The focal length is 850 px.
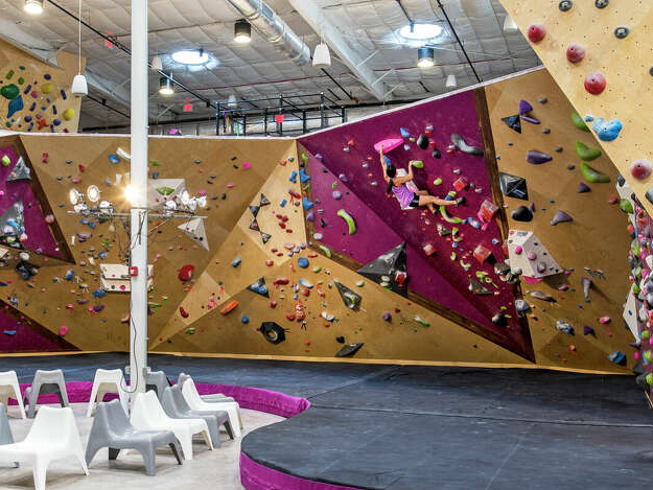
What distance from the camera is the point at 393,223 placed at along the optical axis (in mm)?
11600

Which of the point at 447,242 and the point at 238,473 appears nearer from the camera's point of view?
the point at 238,473

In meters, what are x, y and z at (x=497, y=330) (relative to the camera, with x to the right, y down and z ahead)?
(2.23, 1.12, 11.72)

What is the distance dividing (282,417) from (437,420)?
95.6 inches

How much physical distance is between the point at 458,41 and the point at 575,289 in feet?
26.0

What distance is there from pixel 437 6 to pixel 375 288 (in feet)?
17.6

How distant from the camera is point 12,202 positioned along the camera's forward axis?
12.4m

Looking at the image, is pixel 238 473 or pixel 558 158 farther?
pixel 558 158

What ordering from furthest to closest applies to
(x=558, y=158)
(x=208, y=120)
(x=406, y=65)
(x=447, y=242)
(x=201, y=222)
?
(x=208, y=120) > (x=406, y=65) > (x=201, y=222) > (x=447, y=242) > (x=558, y=158)

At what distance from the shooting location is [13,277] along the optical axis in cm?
1294

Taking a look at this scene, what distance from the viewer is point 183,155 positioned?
510 inches

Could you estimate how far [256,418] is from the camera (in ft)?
31.7

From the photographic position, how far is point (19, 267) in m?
12.9

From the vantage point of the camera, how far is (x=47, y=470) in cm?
684

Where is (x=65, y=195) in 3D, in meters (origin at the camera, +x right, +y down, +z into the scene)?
(-4.01, -0.75, 12.75)

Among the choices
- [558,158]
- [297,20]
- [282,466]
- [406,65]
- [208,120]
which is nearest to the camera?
[282,466]

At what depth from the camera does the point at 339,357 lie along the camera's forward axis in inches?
509

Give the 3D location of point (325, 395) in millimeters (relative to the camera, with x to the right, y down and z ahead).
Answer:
(-26, 1593, 9247)

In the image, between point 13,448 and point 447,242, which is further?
point 447,242

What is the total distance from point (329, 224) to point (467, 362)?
2.67m

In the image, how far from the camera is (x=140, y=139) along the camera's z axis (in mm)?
9508

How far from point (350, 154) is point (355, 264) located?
167cm

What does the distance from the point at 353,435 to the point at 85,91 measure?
857 cm
